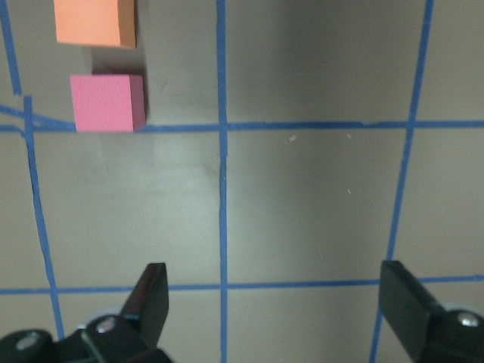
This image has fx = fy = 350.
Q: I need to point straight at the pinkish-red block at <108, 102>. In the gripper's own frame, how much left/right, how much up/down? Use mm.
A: 159 to the left, 74 up
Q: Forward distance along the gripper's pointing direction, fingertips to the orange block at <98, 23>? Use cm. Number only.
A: 21.6
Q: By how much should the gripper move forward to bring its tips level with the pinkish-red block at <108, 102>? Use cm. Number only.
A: 21.9
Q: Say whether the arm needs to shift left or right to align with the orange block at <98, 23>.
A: left
